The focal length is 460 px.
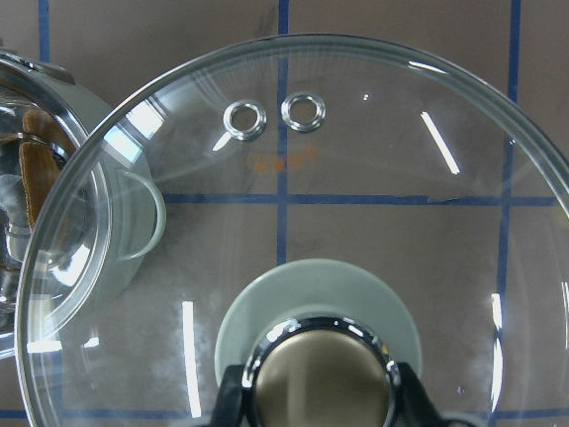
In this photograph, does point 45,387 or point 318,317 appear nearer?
point 318,317

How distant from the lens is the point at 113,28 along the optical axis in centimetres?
46.2

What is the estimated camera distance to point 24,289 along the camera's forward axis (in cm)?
18.5

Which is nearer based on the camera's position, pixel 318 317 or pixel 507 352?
pixel 318 317

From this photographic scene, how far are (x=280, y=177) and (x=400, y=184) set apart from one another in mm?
136

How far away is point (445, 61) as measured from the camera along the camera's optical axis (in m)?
0.181

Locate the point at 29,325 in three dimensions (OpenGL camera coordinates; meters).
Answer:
(-0.105, -0.046, -0.188)

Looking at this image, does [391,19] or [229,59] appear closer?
[229,59]

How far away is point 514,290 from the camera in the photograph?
466mm

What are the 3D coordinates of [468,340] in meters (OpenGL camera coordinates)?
(0.176, -0.121, -0.436)

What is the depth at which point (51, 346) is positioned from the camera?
0.644ft

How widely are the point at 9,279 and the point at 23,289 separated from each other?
11.50 inches

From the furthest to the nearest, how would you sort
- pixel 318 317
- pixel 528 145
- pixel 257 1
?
pixel 257 1 → pixel 528 145 → pixel 318 317

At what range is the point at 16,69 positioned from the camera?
336 mm

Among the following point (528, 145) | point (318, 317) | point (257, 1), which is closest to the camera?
point (318, 317)

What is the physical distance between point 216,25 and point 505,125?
1.166 ft

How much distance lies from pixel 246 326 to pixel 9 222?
382mm

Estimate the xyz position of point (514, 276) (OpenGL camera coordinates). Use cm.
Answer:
(23.4, -6.5, -46.5)

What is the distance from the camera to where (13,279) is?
1.420 feet

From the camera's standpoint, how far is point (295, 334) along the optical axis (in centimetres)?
13.3

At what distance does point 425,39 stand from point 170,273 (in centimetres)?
33.8

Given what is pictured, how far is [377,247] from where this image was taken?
0.481 m

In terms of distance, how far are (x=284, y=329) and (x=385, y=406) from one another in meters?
0.036
